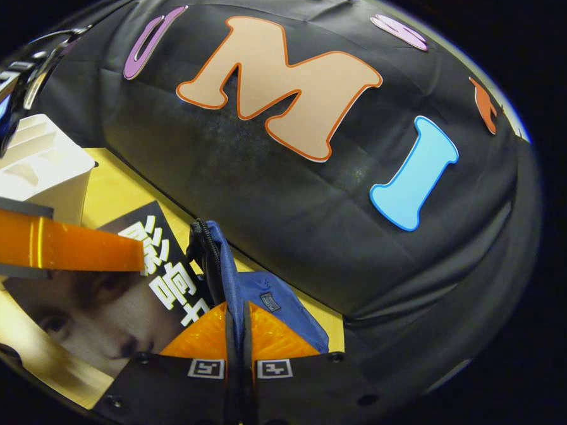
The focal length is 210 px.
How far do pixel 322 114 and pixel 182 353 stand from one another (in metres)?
0.449

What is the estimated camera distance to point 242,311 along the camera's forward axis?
4.44 inches

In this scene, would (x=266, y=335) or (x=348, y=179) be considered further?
(x=348, y=179)

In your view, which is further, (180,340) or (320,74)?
(320,74)

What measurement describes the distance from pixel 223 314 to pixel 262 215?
406 mm

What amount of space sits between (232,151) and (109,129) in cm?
43.5

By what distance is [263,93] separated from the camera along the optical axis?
13.88 inches

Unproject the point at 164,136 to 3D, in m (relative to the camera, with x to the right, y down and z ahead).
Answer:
(-0.304, -0.236, 0.439)

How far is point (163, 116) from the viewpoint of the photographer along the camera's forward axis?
0.408m

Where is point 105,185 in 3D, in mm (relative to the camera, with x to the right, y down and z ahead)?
(-476, -89, 394)

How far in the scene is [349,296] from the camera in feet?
1.943

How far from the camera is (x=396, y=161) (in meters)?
0.413

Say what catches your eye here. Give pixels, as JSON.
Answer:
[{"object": "bookshelf", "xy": [38, 167]}]

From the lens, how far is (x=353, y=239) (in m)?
0.505

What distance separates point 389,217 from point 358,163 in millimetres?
175

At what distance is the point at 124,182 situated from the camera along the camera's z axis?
18.06 inches

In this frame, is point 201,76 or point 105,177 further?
point 105,177

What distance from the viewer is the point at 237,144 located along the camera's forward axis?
430 millimetres
